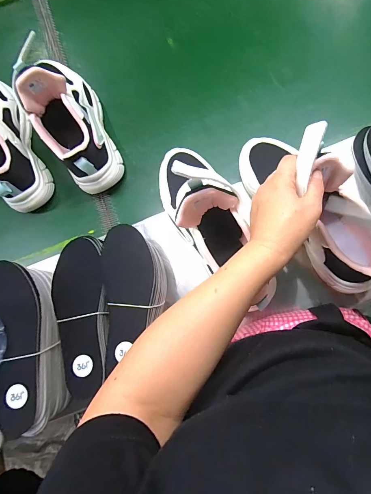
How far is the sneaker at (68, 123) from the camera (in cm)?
46.1
